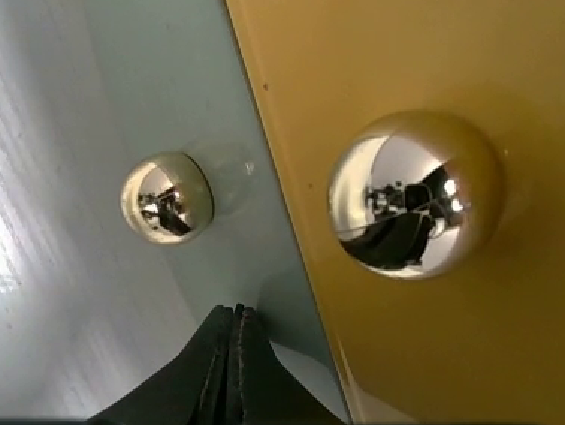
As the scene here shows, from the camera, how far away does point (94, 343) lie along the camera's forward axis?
189 millimetres

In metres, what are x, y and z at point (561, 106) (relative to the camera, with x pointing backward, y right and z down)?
(-0.072, 0.033, -0.012)

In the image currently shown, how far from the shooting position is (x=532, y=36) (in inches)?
2.81

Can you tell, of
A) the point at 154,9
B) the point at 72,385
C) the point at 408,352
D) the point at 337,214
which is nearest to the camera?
the point at 337,214

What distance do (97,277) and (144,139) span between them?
59mm

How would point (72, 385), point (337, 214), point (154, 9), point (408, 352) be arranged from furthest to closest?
1. point (72, 385)
2. point (154, 9)
3. point (408, 352)
4. point (337, 214)

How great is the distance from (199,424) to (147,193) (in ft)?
0.226

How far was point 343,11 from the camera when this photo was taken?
0.296 ft

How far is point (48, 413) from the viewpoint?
18.0 cm

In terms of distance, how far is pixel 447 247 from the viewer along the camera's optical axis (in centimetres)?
7.5

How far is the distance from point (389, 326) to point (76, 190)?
12.0 cm

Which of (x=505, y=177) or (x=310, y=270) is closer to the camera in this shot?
(x=505, y=177)

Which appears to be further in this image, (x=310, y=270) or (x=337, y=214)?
(x=310, y=270)

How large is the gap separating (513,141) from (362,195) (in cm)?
2.1

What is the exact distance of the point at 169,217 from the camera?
5.29 inches

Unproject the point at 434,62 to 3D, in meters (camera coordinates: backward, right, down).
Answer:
(-0.082, 0.020, -0.020)

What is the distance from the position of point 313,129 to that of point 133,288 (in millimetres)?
116

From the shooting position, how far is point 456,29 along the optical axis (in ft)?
0.256

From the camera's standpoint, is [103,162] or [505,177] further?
[103,162]

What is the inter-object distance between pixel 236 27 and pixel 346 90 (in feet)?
0.089

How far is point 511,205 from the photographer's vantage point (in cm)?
8.1

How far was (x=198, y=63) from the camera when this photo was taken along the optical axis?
123mm

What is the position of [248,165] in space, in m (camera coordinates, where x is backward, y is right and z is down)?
(-0.122, -0.007, -0.010)
